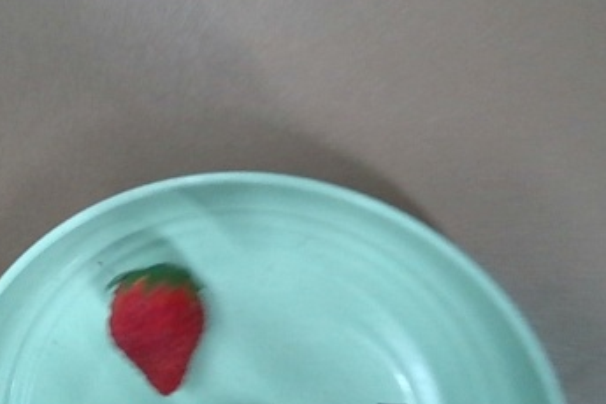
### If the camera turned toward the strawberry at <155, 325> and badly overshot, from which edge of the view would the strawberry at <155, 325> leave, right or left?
right

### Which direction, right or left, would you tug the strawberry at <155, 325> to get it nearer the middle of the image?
right

